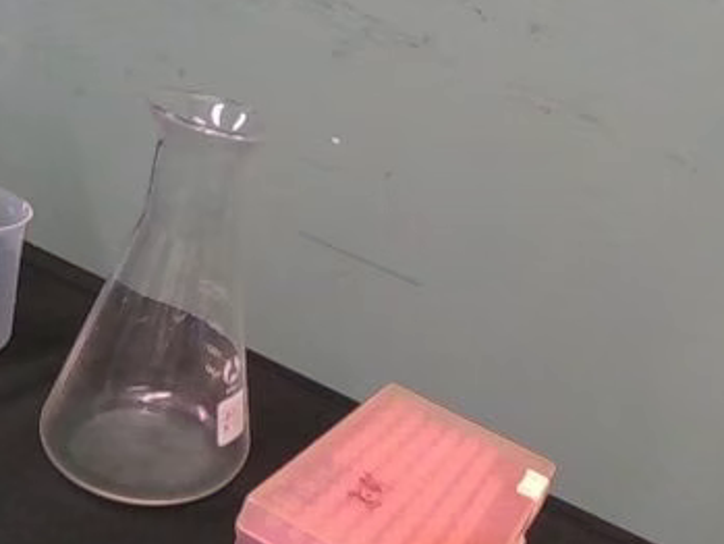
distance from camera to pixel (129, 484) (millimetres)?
321
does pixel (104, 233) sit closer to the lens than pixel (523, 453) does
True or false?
false
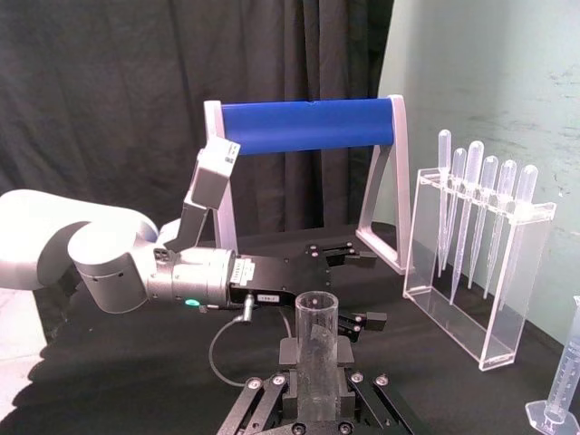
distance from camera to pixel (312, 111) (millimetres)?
512
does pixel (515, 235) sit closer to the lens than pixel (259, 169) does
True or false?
true
